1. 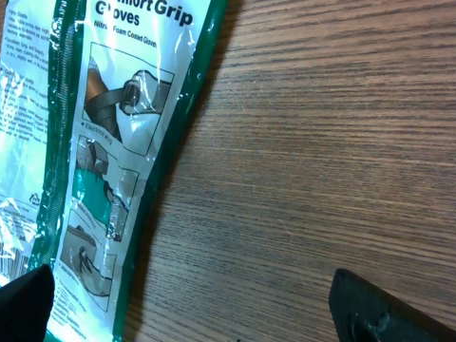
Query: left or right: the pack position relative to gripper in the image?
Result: left
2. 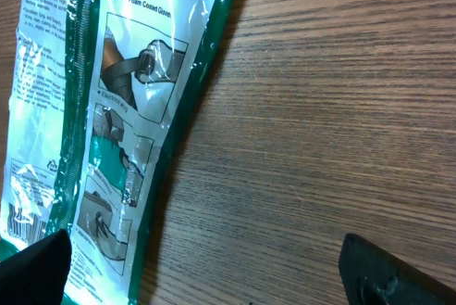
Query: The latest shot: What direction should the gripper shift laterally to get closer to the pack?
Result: left
